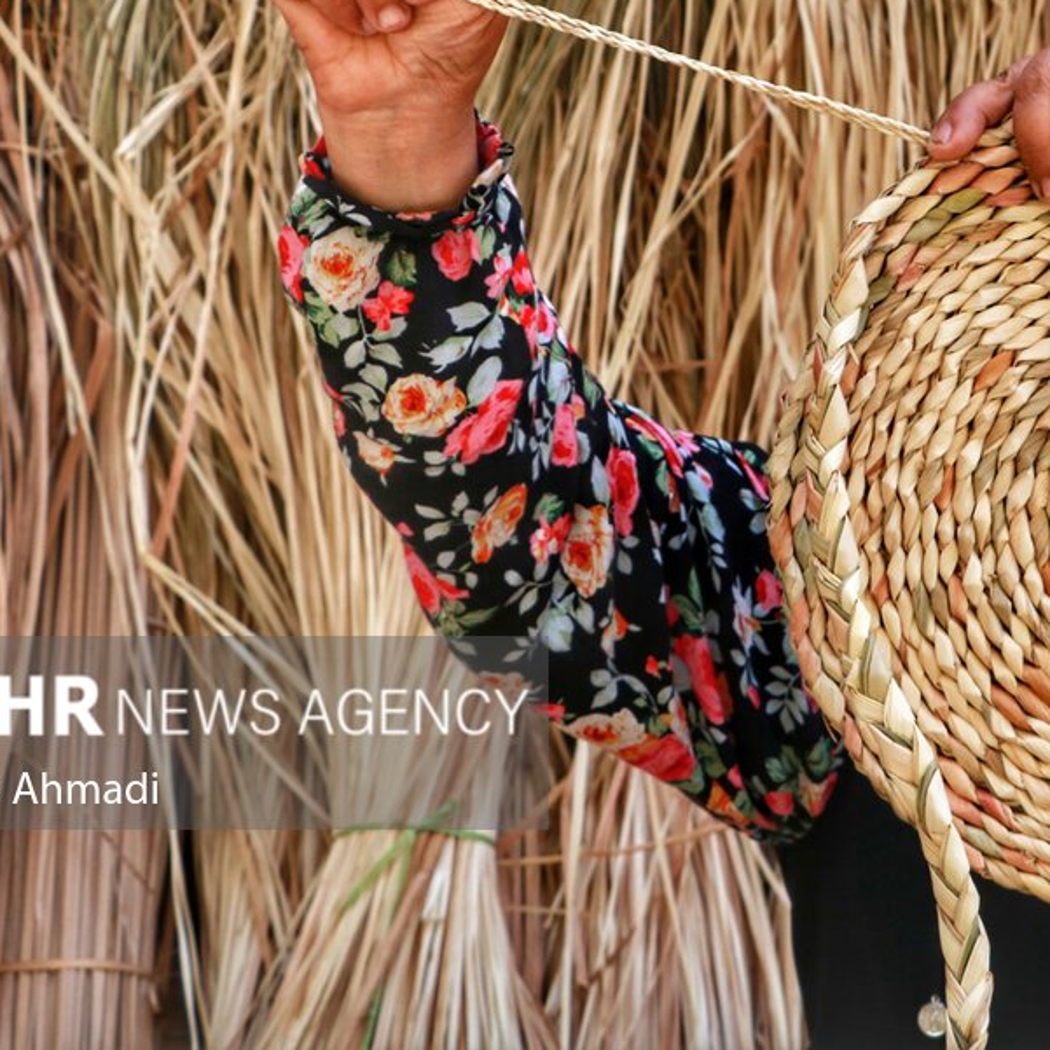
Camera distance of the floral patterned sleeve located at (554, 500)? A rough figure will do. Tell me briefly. About 1.3 m from the camera.
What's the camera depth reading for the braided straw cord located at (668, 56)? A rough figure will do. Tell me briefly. Maybe 1.2 m.
